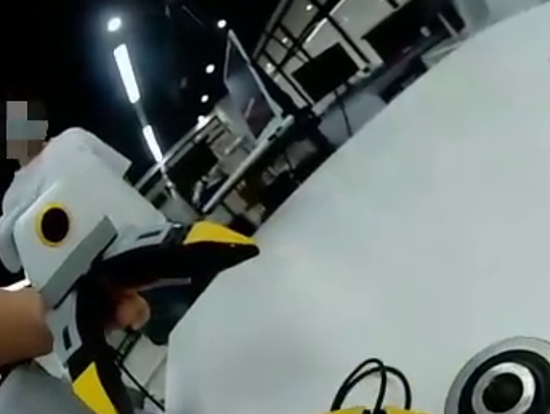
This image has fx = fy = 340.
Tell me how far into the scene point (427, 20) sits, measured from the camera. In cm, please. Number only.
=> 192.9
Tell me how far into the scene point (202, 312) sits, measured from the camera. In cm, please. Number only.
=> 48.6
Tell me how far into the scene point (218, 385) sits, measured from the camera. In cm, please. Number only.
=> 25.8
Tell me how far into the scene point (250, 369) sits, measured from the camera. In cm, please. Number only.
=> 23.7
Tell me how far into the scene point (372, 332) sits, measured from the camera. In cm, please. Number only.
=> 16.6
Tell me how far into the scene point (368, 299) sits, measured from the camera. In cm, please. Number only.
=> 19.4
Find the real distance, not the image one, between point (427, 20) and point (218, 385). In cm, please. Number only.
=> 244.8
How much is the distance from point (250, 369) to point (372, 332) (cm)? Number only.
=> 11.6
